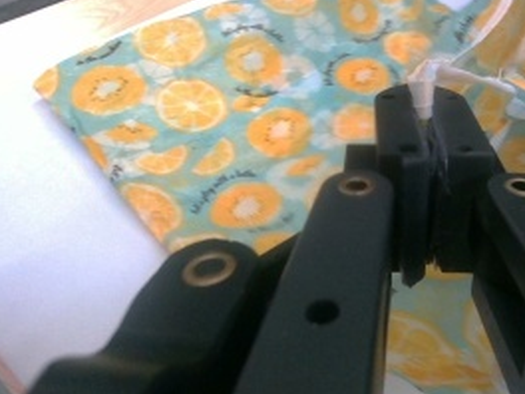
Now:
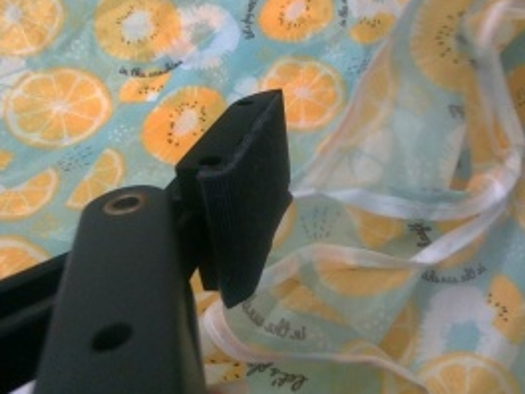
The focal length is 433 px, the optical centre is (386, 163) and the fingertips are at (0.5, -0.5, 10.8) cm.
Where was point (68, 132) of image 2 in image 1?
[196, 123]
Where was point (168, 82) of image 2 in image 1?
[268, 102]
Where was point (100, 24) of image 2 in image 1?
[228, 56]
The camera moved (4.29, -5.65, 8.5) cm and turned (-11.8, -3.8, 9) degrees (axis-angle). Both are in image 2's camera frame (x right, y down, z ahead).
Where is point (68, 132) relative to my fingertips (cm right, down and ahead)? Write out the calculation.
Match in image 1: (196, 123)
Lens distortion: small
With the camera's turn undone = (196, 123) rotated by (11.8, 3.8, -9) degrees = (213, 62)
Parallax in x = 213 - 68 = 145 px
Pixels from centre = 213 - 386 = -173 px
Depth = (focal length × move right - pixels from centre × move ahead) / parallax = (433 × 4.29 - (-173) × 8.5) / 145 = (1857.57 - (-1470.5)) / 145 = 3328.07 / 145 = 23.0 cm
Right of the camera ≈ -17.1 cm
Down from the camera ≈ -1.7 cm
Offset = (right, down, depth) - fingertips = (-17.1, -1.7, 23.0) - (0.5, -0.5, 10.8) = (-17.6, -1.2, 12.2) cm
Between the fingers? no
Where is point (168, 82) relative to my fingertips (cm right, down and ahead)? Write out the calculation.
Match in image 1: (268, 102)
Lens distortion: small
With the camera's turn undone = (268, 102) rotated by (11.8, 3.8, -9) degrees = (278, 27)
Parallax in x = 278 - 168 = 110 px
Pixels from centre = 278 - 386 = -108 px
Depth = (focal length × move right - pixels from centre × move ahead) / parallax = (433 × 4.29 - (-108) × 8.5) / 110 = (1857.57 - (-918)) / 110 = 2775.57 / 110 = 25.2 cm
Right of the camera = (x - centre x) × depth / focal length = (168 - 386) × 25.2 / 433 = -12.7 cm
Down from the camera = (y - centre y) × depth / focal length = (82 - 163) × 25.2 / 433 = -4.7 cm
Offset = (right, down, depth) - fingertips = (-12.7, -4.7, 25.2) - (0.5, -0.5, 10.8) = (-13.2, -4.2, 14.4) cm
Between the fingers? no
